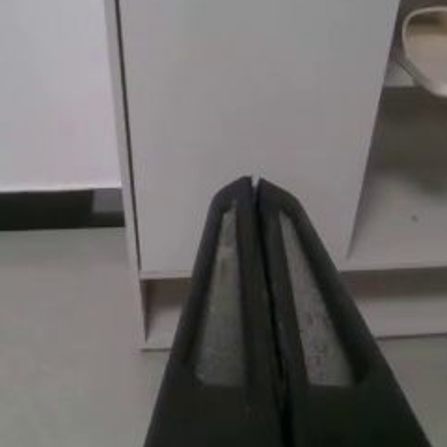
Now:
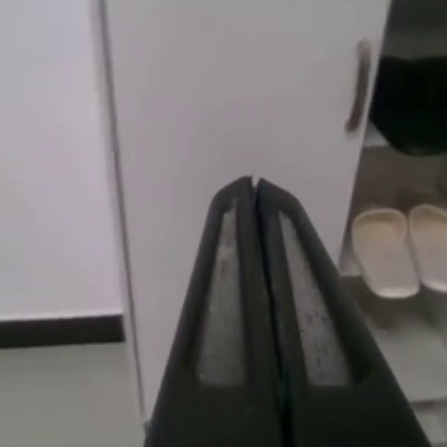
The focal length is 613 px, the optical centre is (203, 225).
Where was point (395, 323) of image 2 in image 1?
[444, 184]
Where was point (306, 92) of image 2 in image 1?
out of view
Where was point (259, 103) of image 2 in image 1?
out of view
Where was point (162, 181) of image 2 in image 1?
out of view
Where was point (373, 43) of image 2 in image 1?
out of view
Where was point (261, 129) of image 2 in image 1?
out of view
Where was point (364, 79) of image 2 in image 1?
out of view
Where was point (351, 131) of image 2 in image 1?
out of view
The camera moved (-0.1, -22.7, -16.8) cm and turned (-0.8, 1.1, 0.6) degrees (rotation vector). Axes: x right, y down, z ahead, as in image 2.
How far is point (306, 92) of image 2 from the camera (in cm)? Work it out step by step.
Same point in image 1: out of view, so can't triangulate
Depth by eye ~ 55.3 cm
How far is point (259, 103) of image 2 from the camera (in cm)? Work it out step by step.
Same point in image 1: out of view, so can't triangulate
Depth by eye ~ 55.4 cm
